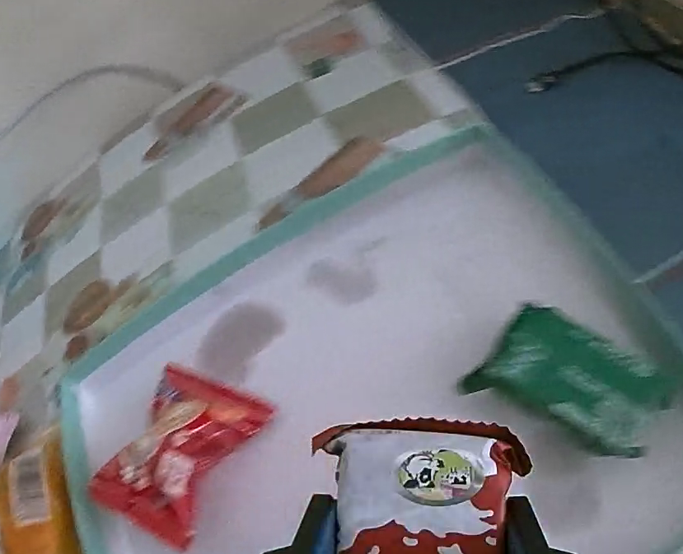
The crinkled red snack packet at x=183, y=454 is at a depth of 21 cm.
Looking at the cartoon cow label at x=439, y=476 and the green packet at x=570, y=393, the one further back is the green packet.
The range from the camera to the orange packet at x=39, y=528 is 22 cm.
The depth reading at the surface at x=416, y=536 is 9 cm.
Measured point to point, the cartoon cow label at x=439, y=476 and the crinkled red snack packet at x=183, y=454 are 15 cm apart.
